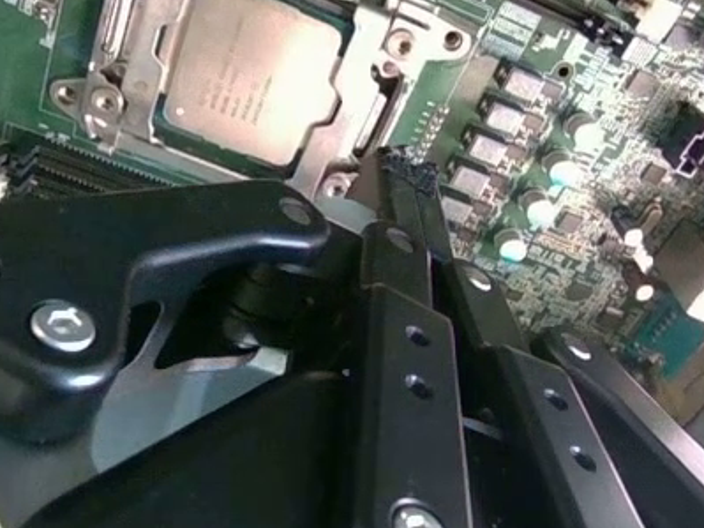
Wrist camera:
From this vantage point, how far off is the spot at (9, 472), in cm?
7cm.
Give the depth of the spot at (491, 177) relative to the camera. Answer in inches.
8in.
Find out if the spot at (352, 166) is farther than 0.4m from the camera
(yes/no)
No.
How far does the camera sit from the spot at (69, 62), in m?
0.19m.
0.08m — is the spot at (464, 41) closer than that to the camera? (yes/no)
No.
